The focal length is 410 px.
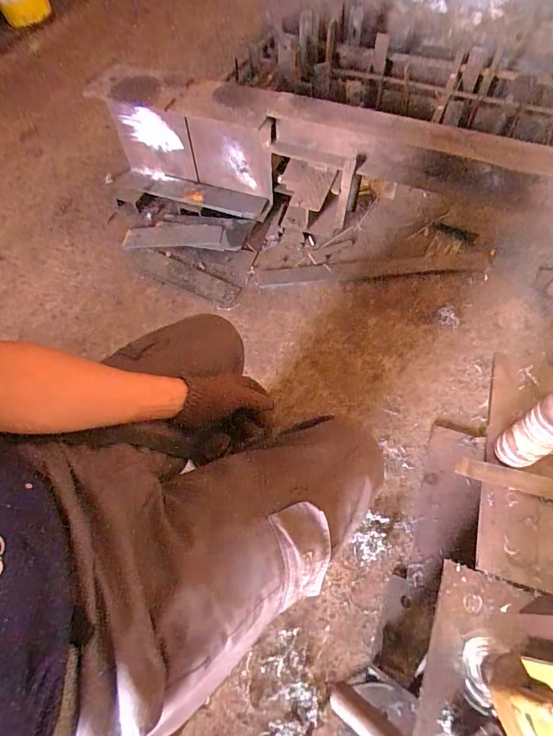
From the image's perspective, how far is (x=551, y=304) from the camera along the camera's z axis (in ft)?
4.83

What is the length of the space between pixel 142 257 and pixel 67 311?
35.3 centimetres

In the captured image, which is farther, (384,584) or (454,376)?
(454,376)

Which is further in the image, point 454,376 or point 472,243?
point 472,243

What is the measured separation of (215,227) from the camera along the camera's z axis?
1632 millimetres

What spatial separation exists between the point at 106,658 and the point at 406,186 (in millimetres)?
1643

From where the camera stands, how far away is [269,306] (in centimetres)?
144.5

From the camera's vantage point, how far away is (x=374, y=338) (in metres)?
1.36

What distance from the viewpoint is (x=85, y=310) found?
4.905ft

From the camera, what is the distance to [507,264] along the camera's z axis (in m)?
1.57

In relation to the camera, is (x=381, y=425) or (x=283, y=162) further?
(x=283, y=162)

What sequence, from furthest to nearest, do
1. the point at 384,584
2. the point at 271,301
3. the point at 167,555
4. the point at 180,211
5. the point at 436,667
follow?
the point at 180,211 > the point at 271,301 > the point at 384,584 > the point at 436,667 > the point at 167,555

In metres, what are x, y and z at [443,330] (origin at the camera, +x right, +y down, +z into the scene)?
(0.559, -0.126, 1.364)

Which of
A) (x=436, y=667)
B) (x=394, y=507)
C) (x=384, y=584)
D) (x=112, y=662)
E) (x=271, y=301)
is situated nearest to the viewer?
(x=112, y=662)

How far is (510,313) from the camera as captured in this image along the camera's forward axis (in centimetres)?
143.8

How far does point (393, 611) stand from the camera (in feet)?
3.10

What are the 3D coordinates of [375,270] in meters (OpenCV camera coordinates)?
(0.366, -0.364, 1.509)

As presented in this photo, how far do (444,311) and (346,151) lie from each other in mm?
637

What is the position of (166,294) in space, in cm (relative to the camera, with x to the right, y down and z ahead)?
(-40.3, -27.0, 149.5)

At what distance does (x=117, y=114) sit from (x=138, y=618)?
1.74 metres

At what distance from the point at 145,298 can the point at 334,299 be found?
0.69 metres

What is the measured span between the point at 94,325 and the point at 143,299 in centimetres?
19.6

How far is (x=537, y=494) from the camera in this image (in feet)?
2.19
